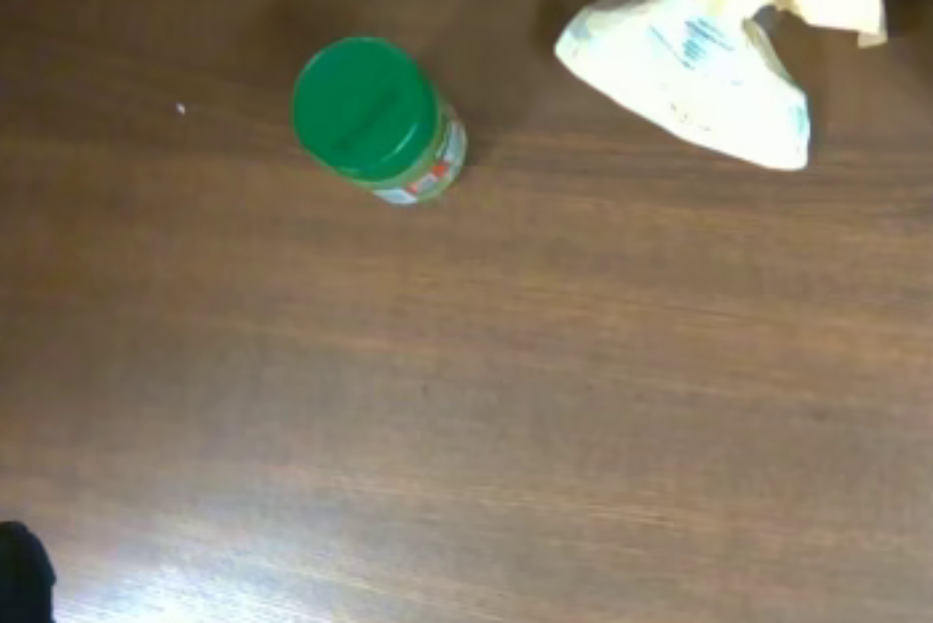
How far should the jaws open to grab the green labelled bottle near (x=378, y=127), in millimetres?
To grasp the green labelled bottle near (x=378, y=127), the gripper must open about 62mm.

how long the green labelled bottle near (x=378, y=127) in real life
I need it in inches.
Lengthwise, the green labelled bottle near (x=378, y=127) comes in at around 3.7in.

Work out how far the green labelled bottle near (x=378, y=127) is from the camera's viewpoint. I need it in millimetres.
In camera coordinates, the green labelled bottle near (x=378, y=127) has a depth of 410mm.

